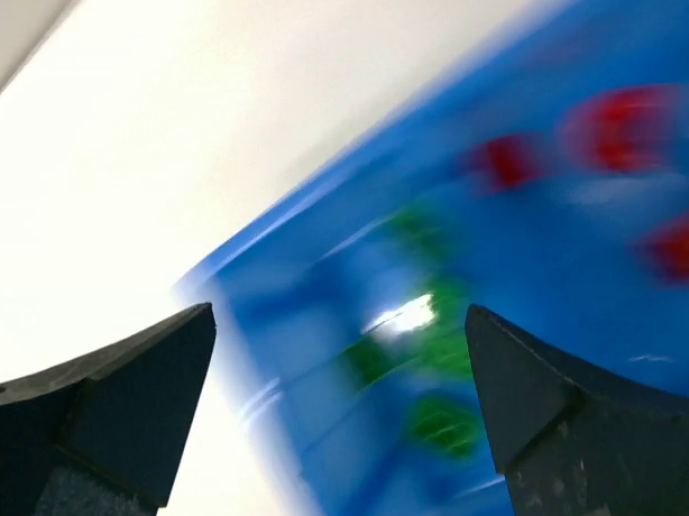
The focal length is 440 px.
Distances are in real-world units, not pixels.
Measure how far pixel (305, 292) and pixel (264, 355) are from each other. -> ~7.6 centimetres
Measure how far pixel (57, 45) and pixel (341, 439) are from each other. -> ~50.6 centimetres
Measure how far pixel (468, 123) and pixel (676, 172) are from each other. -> ~14.5 centimetres
